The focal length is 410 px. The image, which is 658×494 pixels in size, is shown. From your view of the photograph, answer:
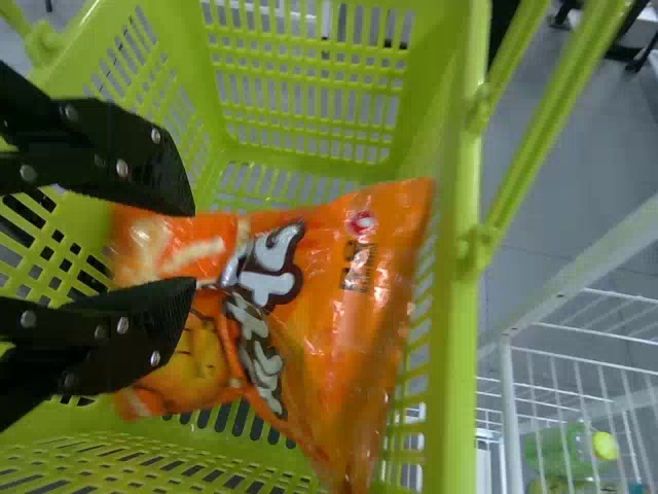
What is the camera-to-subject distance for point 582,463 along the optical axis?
511 mm

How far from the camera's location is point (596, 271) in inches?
11.01

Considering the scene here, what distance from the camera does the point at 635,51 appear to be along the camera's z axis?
1.894m

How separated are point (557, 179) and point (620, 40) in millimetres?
1036

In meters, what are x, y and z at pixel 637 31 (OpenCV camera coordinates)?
(1.499, -1.053, 1.982)

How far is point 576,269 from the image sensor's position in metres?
0.295

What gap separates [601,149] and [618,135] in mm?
135

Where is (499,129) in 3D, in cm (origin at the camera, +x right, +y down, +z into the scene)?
(65.2, -45.6, 159.0)

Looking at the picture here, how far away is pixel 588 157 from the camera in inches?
60.31

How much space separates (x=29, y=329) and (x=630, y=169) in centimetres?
188.0

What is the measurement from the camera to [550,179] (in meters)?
1.463

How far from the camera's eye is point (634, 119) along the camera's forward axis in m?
1.670

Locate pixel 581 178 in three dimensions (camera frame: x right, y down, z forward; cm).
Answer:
(90.9, -24.3, 147.5)

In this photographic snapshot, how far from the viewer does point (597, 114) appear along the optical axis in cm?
167.2

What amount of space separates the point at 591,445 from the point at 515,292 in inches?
30.77

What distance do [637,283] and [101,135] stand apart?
5.102 feet

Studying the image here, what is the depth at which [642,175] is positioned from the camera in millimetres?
1502
